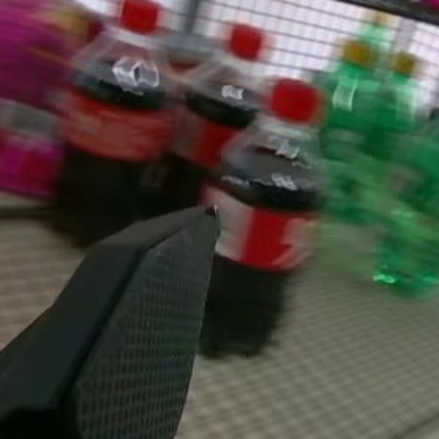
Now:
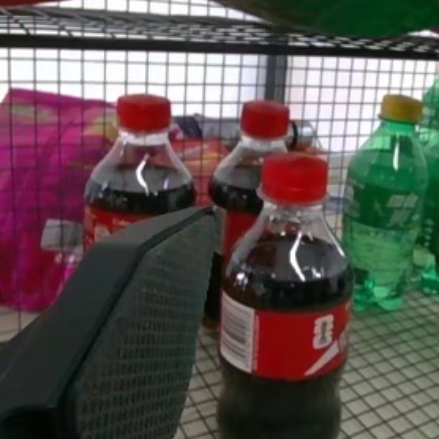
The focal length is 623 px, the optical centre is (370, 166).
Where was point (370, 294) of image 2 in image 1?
hidden
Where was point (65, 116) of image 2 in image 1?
out of view
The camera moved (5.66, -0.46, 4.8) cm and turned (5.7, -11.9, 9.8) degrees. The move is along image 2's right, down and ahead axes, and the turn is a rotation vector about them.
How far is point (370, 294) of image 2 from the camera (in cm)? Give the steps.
In image 1: hidden, so can't triangulate
Depth ~ 45.1 cm
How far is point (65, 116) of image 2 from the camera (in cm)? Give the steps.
In image 1: out of view, so can't triangulate
Depth ~ 48.6 cm
